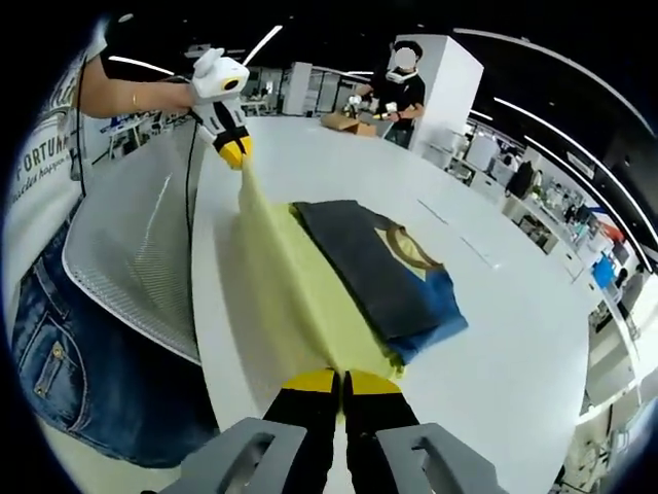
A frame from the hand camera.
(1) Compute the norm of the vector from pixel (x=202, y=287) to pixel (x=362, y=139). I need it in centimeters. Number only.
Solution: 124.9
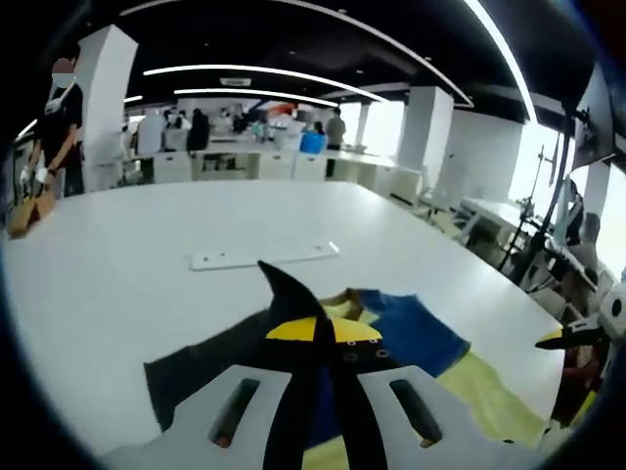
(2) Compute the norm of the vector from pixel (x=270, y=251) to pixel (x=198, y=252). I need it in centimeters. Number only.
Solution: 14.8
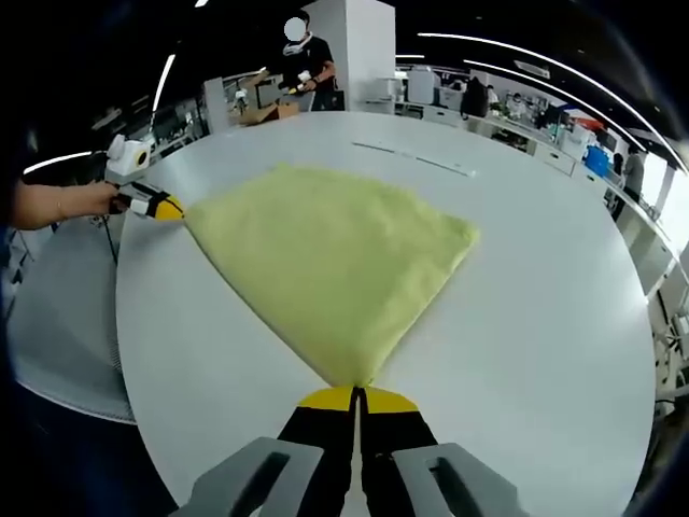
(3) Compute the norm of the vector from pixel (x=367, y=260) to pixel (x=359, y=453). I need it in centimeters. Number only.
Solution: 15.4
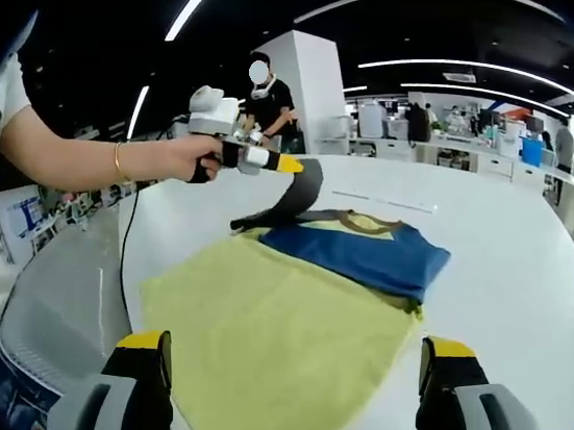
(4) Compute the norm of the vector from pixel (x=290, y=368) to pixel (x=433, y=157). I need it in centimeters. Number only.
Solution: 482.5
